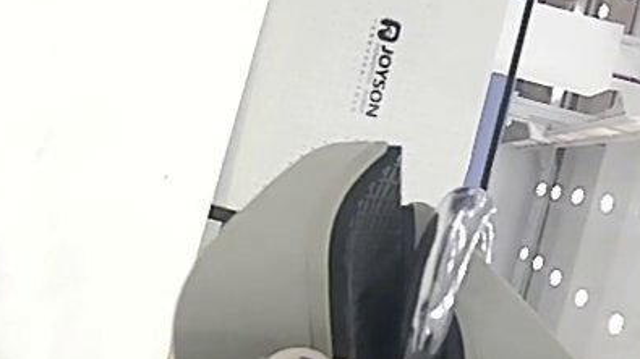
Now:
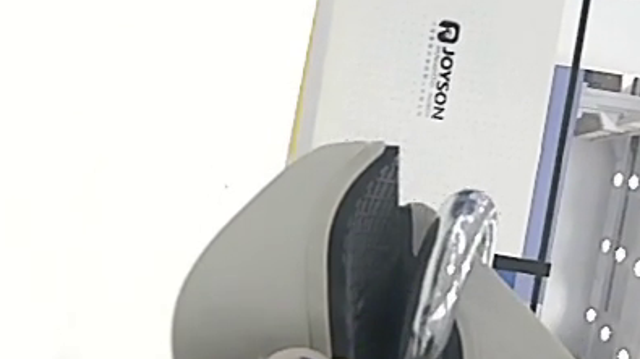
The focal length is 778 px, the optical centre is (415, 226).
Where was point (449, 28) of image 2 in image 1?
[390, 26]
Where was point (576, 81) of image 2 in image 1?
[509, 90]
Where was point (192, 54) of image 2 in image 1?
[147, 40]
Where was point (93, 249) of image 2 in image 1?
[32, 237]
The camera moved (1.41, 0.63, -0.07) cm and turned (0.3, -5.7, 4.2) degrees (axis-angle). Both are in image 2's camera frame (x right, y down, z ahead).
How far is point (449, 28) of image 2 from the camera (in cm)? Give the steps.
Match in image 1: (390, 26)
Lens distortion: small
With the camera's turn undone = (390, 26) rotated by (-0.3, 5.7, -4.2) degrees = (453, 30)
Disparity in x = 453 - 449 = 4 px, too small to triangulate
Depth by eye ≈ 315.2 cm
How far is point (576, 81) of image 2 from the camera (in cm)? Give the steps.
Match in image 1: (509, 90)
Lens distortion: small
With the camera's turn undone = (509, 90) rotated by (-0.3, 5.7, -4.2) degrees = (578, 82)
Disparity in x = 578 - 576 = 2 px, too small to triangulate
Depth by eye ≈ 313.1 cm
